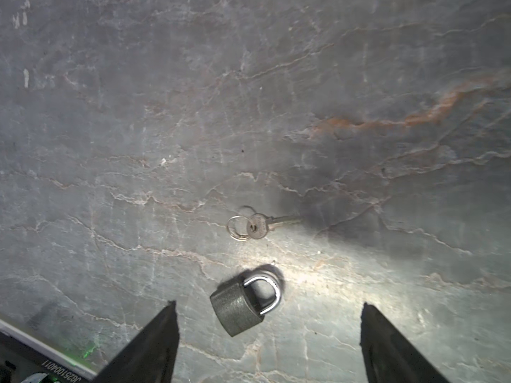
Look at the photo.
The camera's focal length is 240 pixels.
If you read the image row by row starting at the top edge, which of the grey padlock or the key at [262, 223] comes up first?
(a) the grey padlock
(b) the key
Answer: (b)
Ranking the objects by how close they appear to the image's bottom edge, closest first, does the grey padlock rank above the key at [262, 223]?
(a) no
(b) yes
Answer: (b)
